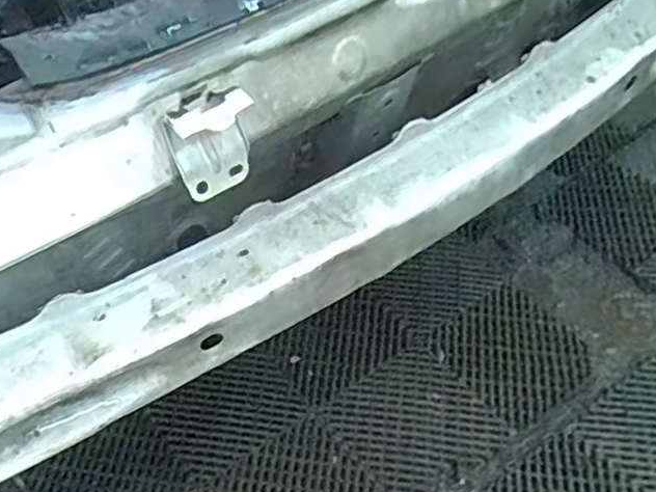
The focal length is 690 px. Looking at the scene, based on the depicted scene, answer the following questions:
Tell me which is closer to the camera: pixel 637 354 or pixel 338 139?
pixel 338 139

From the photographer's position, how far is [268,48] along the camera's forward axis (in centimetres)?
48.2

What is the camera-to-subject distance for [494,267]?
3.783ft

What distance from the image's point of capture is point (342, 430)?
37.84 inches

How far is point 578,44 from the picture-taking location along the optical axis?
76.1 cm

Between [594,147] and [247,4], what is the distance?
99.4 centimetres

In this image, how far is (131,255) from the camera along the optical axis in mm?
683

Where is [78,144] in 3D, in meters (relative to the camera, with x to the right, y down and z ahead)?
(-0.162, -0.065, 0.432)

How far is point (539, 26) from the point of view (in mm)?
910

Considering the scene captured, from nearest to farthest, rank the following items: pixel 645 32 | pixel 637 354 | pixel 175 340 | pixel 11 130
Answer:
pixel 11 130, pixel 175 340, pixel 645 32, pixel 637 354

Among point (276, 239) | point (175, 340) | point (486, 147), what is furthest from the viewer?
point (486, 147)

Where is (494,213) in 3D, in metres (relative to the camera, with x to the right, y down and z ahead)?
(0.275, -0.051, 1.211)

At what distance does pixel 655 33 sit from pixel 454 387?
504 millimetres

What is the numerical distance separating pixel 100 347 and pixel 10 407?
8.1cm

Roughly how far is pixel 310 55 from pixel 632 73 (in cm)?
40.2

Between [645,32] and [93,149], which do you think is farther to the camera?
[645,32]

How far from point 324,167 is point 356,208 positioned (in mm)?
153

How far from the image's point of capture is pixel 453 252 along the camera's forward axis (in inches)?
45.95

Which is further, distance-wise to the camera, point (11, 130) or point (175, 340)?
point (175, 340)

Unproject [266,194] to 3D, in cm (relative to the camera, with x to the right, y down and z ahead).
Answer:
(-7.2, -5.6, 77.0)

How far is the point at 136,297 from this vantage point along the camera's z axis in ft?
1.826

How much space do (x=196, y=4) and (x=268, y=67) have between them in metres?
0.065

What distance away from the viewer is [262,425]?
965 mm
